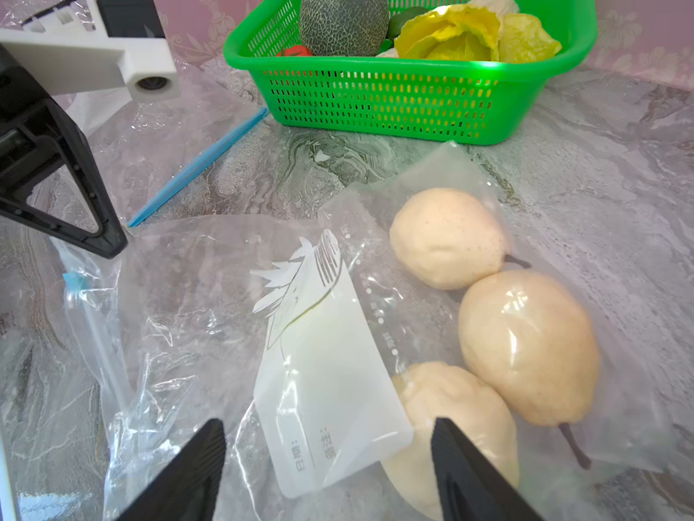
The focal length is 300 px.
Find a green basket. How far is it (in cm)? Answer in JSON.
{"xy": [434, 100], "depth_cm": 30.1}
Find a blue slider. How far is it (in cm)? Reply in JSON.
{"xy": [206, 158], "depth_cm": 40.2}
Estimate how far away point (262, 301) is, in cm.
28.2
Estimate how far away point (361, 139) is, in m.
0.383
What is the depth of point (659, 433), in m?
0.187
